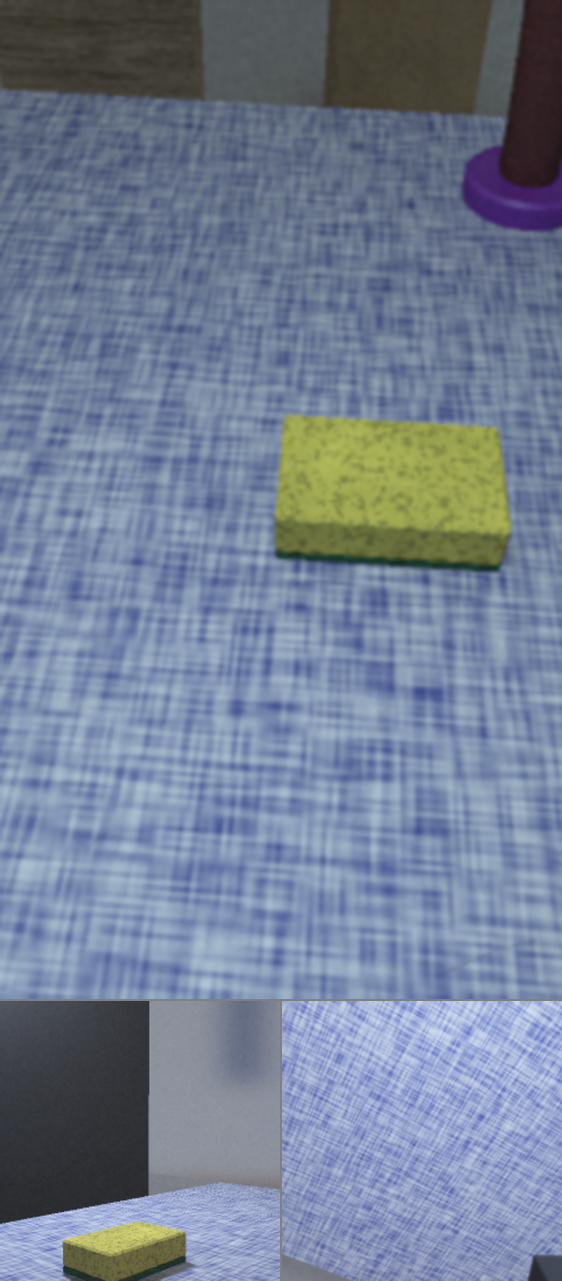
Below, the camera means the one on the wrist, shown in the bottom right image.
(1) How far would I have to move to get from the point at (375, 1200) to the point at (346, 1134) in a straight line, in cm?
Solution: 11.1 cm.
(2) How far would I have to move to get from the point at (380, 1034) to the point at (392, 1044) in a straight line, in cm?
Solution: 2.0 cm.
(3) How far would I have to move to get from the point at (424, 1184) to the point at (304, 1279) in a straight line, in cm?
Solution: 113.7 cm.
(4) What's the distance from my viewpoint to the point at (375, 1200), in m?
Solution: 0.468 m.
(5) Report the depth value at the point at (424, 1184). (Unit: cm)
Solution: 46.4 cm.
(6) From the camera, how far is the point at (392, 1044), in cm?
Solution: 38.8 cm.
